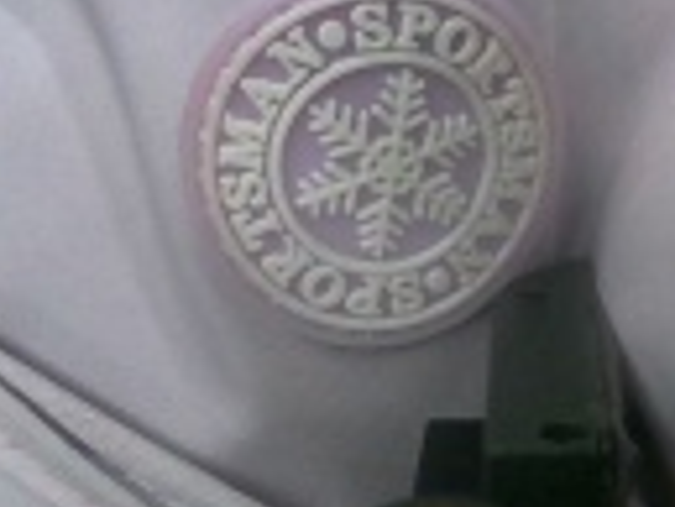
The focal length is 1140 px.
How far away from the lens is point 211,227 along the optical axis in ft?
0.318

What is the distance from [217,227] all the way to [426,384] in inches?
0.96

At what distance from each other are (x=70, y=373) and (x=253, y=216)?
0.023 meters

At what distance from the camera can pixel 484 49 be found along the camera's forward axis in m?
0.092

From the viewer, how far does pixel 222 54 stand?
94 mm

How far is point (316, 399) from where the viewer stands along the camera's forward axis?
0.104 m

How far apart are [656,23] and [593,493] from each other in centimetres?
3.9

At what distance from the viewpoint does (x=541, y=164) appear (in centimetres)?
9.5

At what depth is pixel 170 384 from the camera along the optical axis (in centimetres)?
10.3

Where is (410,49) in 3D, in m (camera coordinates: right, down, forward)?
(0.006, -0.016, 0.092)

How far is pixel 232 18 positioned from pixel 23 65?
0.064 ft

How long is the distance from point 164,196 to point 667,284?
4.2 centimetres

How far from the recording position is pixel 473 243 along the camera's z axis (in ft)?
0.318

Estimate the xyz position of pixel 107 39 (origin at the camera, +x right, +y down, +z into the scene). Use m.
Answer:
(-0.018, -0.017, 0.097)

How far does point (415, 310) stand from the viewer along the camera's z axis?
0.099 metres

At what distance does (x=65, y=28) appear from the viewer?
99 millimetres

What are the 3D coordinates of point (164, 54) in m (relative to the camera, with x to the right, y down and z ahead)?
(-0.013, -0.016, 0.095)
